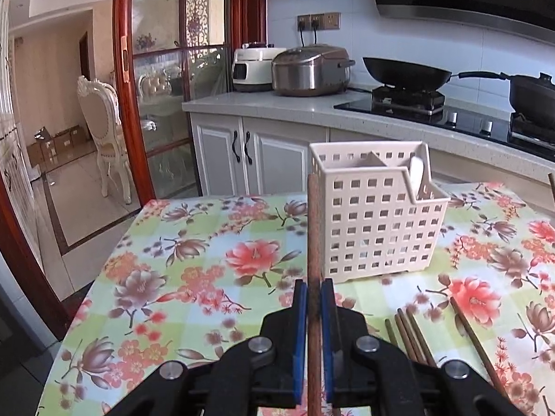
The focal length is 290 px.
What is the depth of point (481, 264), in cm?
36.4
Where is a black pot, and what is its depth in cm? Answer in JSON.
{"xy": [544, 104], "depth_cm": 56.8}
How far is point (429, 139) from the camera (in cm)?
63.4
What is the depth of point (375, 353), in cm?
6.9
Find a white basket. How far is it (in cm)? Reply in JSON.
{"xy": [376, 228], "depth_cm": 30.5}
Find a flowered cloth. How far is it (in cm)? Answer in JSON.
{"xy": [192, 280], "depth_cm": 34.2}
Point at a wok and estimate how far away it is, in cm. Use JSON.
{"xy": [412, 76], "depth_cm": 77.0}
